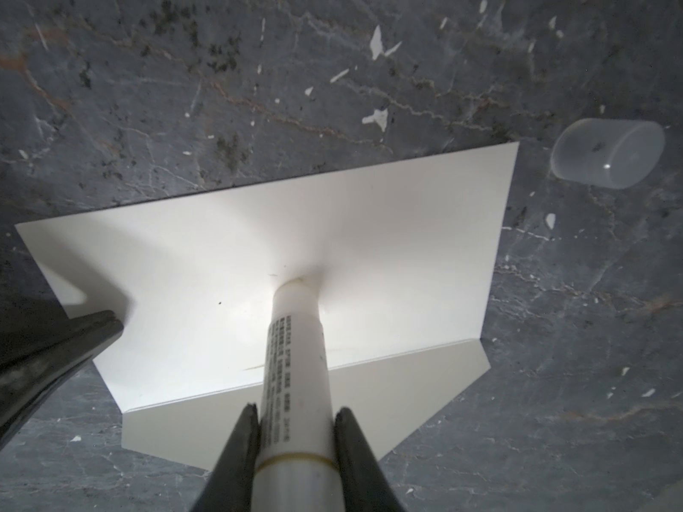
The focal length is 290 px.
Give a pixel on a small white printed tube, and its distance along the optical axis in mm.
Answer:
(296, 346), 106 mm

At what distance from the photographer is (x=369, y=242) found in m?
0.15

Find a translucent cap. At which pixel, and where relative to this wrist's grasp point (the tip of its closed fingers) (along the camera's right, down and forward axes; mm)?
(606, 152), offset (121, -90, 41)

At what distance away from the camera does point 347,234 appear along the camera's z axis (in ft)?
0.47

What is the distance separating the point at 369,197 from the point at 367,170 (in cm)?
1.2

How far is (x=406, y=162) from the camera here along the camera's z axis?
0.444 ft

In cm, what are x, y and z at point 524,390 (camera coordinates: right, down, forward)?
(13.1, 9.2, 23.2)

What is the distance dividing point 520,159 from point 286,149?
11.2cm

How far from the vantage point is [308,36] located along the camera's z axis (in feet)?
0.35

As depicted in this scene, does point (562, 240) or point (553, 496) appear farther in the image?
point (553, 496)

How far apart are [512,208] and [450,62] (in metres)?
0.08

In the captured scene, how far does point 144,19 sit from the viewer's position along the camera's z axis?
0.293 feet

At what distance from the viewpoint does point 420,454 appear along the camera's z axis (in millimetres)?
236

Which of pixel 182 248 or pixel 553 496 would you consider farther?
pixel 553 496

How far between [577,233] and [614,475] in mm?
291

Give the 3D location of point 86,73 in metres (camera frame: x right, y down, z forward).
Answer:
(-0.090, -0.061, 0.090)

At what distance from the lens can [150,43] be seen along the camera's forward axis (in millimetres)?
92

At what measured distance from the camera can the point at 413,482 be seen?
0.825ft

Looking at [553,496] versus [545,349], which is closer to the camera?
[545,349]
